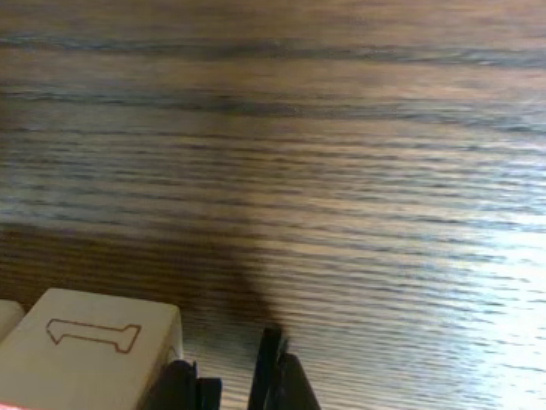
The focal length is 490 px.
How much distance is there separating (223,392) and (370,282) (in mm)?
43

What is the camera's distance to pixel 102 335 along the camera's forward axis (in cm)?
8.8

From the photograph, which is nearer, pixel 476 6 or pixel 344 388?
pixel 476 6

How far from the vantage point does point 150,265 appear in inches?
3.67

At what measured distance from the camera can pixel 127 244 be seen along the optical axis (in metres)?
0.092

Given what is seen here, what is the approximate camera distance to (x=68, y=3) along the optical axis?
0.238 feet

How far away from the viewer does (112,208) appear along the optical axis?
8.8cm

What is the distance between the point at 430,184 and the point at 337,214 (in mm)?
15

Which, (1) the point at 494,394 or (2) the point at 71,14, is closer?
(2) the point at 71,14

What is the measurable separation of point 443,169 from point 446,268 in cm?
1.8

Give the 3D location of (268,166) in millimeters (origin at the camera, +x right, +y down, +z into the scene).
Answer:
(-1, -6, 81)

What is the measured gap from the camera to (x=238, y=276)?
9.2cm

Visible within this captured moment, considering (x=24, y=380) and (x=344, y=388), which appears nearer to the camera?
(x=24, y=380)

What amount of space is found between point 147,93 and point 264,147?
0.021 meters

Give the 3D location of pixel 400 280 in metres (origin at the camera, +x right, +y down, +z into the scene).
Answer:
(0.022, 0.013, 0.089)

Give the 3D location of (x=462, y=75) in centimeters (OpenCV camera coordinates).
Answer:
(2.6, -1.8, 7.3)

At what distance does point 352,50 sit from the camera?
0.237 feet

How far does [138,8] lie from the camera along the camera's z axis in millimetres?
72

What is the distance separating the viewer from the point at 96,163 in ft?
0.277

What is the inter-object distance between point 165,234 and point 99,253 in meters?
0.015

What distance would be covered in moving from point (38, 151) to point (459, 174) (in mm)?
72
